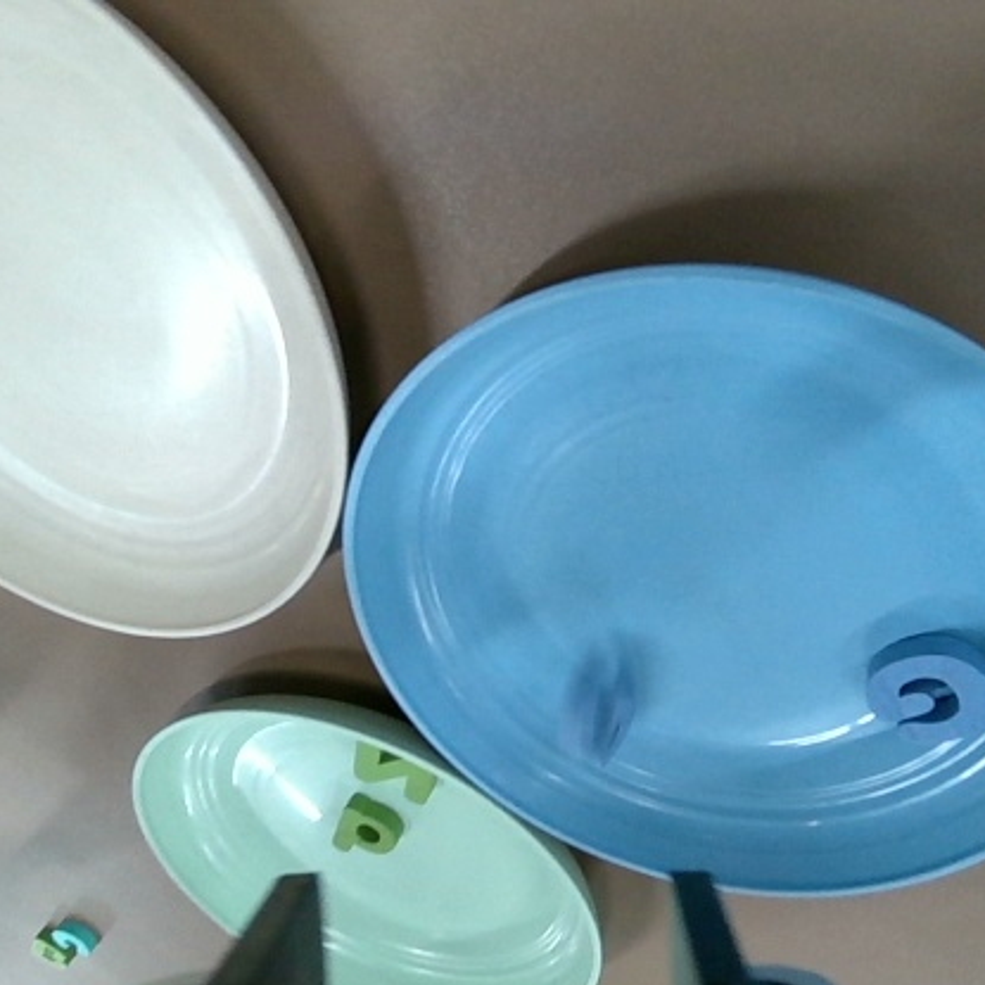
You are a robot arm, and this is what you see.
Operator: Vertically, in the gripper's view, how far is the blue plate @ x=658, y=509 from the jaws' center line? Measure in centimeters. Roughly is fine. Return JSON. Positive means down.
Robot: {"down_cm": -7}
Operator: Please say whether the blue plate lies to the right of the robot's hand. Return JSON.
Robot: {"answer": true}
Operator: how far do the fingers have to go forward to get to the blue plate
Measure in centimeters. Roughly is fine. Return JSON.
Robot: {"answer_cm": 8}
